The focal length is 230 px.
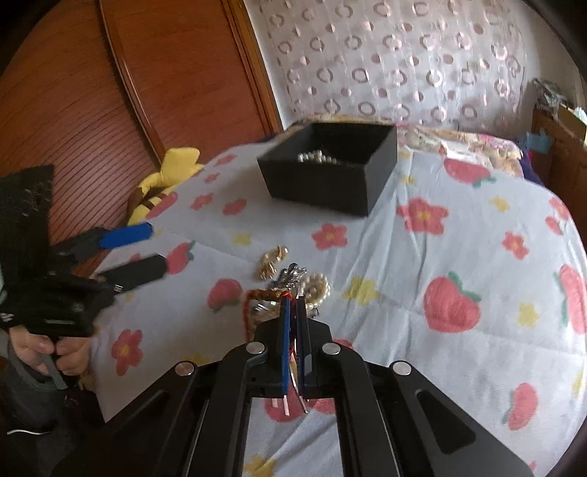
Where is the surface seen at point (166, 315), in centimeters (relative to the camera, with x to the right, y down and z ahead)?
(-12.1, 6.6, 18.5)

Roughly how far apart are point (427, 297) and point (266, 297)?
4.48 inches

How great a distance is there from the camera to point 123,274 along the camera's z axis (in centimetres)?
11.2

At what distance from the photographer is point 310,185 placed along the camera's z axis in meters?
0.220

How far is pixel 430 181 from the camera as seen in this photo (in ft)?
0.747

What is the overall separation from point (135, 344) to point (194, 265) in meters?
0.108

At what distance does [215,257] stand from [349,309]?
0.476 ft

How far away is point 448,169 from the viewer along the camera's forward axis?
23.6 cm

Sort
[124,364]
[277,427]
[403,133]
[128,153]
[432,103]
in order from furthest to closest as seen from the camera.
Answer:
[432,103] > [403,133] > [128,153] > [124,364] > [277,427]

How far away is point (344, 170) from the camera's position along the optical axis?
0.598ft

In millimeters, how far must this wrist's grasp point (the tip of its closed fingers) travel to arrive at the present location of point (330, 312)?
37

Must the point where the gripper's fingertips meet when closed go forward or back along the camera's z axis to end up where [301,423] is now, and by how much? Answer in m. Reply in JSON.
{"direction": "back", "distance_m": 0.024}

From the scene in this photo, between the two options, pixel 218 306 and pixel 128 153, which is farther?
pixel 128 153

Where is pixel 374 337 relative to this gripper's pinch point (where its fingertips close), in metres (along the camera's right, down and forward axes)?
(0.052, 0.022, 0.003)

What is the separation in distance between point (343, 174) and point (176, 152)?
609 mm

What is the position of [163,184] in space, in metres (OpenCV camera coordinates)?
(-0.423, -0.204, 0.631)

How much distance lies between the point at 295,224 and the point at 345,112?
201.8cm

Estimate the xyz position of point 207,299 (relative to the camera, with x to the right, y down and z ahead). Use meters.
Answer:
(-0.076, 0.047, 0.189)

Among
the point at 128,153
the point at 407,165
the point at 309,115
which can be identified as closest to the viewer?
the point at 407,165

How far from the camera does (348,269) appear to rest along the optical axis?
17.6 centimetres

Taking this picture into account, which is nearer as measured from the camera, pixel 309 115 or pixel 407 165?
pixel 407 165

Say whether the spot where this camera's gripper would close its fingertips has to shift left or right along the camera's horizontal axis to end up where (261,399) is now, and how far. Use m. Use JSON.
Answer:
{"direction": "left", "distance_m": 0.021}

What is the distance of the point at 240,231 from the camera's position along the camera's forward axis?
0.801 feet

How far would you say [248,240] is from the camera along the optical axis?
0.231 m

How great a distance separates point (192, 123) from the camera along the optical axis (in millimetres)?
821

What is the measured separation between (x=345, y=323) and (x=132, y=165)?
91.0 cm

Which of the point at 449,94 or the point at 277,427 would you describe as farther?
the point at 449,94
